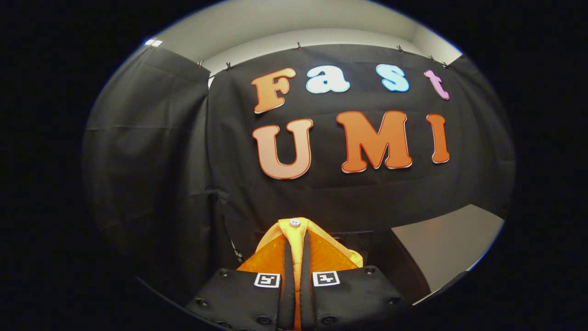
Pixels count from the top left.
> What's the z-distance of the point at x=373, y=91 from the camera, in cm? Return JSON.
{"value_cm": 61.1}
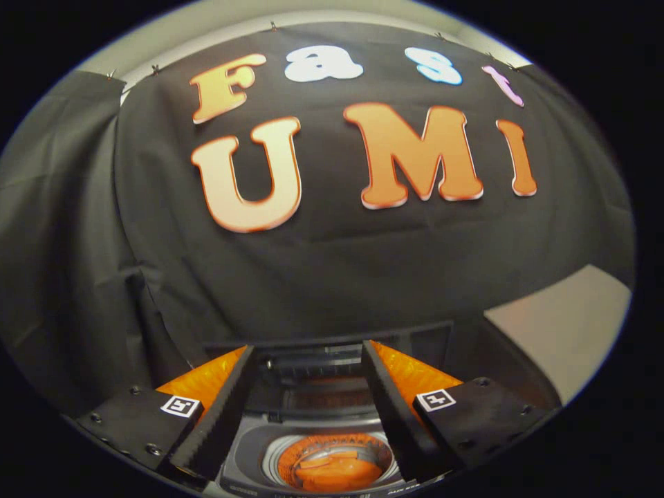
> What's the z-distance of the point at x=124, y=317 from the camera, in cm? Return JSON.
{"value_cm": 44.9}
